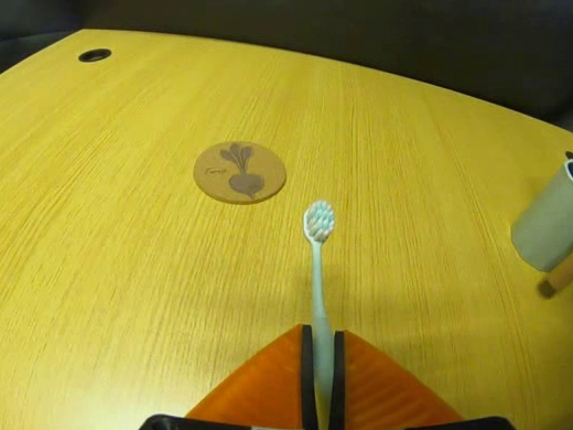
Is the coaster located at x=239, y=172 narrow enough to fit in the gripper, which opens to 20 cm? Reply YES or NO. YES
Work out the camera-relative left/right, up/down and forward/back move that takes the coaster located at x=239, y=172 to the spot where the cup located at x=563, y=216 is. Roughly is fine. 28 cm right, 4 cm down, 5 cm back
